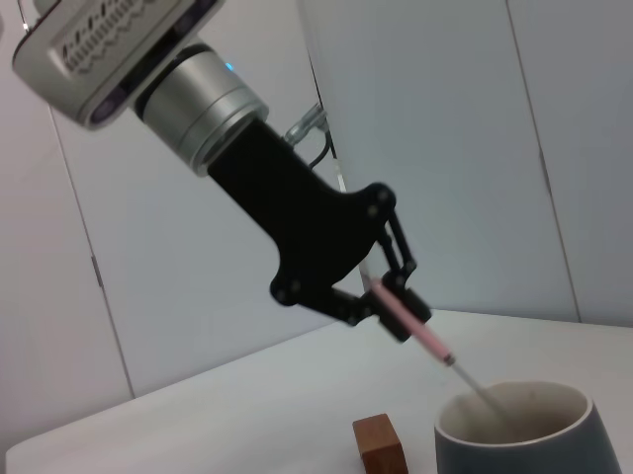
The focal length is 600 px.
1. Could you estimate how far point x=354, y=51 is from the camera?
About 97.3 centimeters
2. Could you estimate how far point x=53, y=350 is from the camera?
About 83.7 centimeters
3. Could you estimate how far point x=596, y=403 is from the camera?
About 49.2 centimeters
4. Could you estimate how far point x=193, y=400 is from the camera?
About 77.8 centimeters
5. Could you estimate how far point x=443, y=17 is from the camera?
About 78.9 centimeters
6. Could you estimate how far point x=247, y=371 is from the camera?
About 84.5 centimeters
